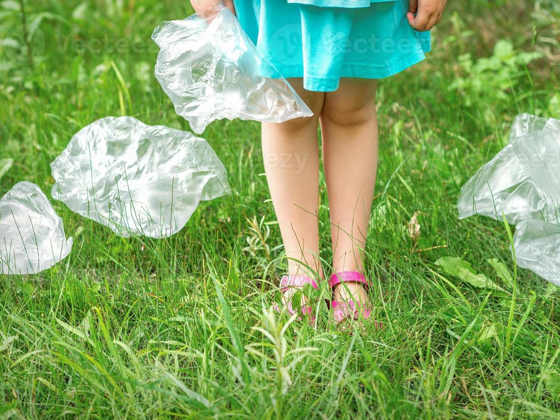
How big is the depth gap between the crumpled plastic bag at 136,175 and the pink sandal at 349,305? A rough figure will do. 0.2 meters
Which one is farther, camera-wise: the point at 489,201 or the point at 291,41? the point at 489,201
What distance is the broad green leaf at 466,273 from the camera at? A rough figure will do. 1.3 meters
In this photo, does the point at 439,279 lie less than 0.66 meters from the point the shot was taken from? no
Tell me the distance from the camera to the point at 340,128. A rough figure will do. 1.3 meters
